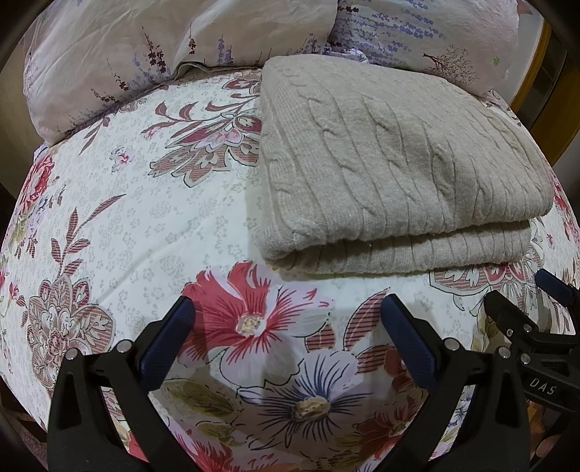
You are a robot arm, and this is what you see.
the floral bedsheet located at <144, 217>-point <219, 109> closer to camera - the floral bedsheet located at <144, 217>
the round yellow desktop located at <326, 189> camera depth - not in this picture
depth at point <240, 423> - 0.09 meters
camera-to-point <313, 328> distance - 0.11 meters
